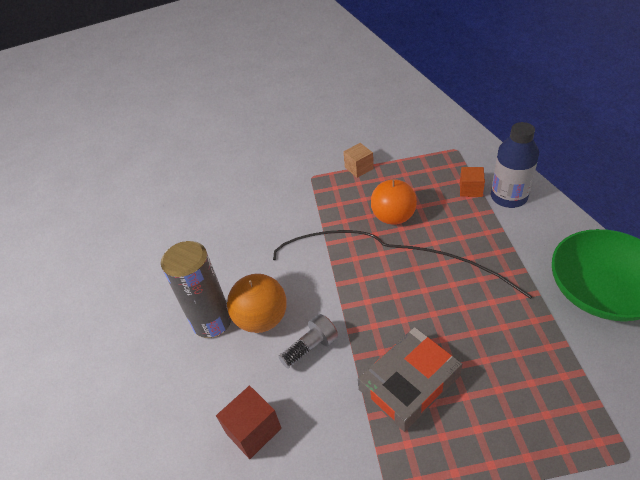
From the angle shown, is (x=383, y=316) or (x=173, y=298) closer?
(x=383, y=316)

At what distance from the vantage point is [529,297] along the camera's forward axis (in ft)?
2.22

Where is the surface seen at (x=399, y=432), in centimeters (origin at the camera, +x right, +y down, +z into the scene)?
(8.6, 20.8, 58.1)

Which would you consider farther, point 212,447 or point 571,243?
point 571,243

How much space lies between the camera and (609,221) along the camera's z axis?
173.3 centimetres

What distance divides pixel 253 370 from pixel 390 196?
0.979 feet

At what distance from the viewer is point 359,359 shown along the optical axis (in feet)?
2.12

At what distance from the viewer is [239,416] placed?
0.56m

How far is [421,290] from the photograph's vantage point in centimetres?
70.4

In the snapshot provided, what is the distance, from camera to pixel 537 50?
2.47m

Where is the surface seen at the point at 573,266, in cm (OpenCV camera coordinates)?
(32.8, 3.4, 69.6)

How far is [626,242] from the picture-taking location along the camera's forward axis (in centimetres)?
68.7

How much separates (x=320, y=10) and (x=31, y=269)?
0.88 metres

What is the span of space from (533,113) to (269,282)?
1842mm

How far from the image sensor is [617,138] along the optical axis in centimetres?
200.1

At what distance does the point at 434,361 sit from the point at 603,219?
1.40 m

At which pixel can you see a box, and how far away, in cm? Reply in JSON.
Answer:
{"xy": [409, 378], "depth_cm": 59.2}

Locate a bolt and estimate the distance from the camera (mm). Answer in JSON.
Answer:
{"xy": [310, 340], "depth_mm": 640}
